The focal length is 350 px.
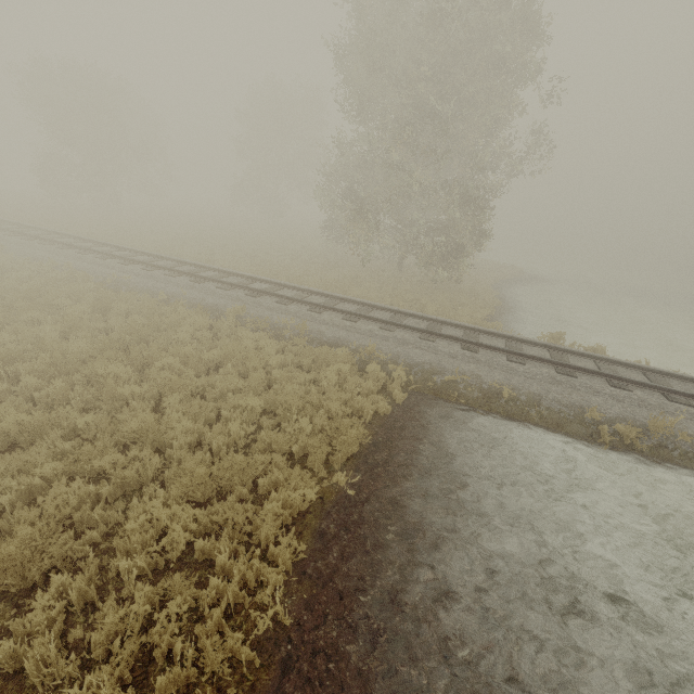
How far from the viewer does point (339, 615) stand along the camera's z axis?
4320mm

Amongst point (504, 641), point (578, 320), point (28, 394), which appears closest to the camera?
point (504, 641)

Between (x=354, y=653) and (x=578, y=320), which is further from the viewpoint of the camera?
(x=578, y=320)

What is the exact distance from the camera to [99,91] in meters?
30.8

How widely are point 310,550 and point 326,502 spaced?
90 cm

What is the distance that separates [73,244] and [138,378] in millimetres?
13978

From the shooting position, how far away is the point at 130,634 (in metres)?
3.86

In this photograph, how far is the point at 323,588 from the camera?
4586mm

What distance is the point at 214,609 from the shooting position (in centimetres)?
387

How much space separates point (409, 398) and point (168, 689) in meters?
7.13

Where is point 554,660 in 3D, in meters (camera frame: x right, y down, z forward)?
(2.54, 3.84, 4.24)

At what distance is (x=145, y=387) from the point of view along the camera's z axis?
7.41 m

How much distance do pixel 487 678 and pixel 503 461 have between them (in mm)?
4234

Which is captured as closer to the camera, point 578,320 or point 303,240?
point 578,320

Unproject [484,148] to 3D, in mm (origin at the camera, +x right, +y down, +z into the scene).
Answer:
(7567, -10976, 19141)

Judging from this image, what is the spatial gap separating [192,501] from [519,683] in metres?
4.92

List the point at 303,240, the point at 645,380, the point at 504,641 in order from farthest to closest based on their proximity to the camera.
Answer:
the point at 303,240 > the point at 645,380 > the point at 504,641

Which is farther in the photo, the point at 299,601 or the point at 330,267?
the point at 330,267

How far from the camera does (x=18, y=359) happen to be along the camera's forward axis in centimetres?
788

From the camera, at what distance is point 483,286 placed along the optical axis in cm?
2344

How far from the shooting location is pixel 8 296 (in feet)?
38.5

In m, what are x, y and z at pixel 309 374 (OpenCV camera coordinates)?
(-1.02, 0.75, 9.45)
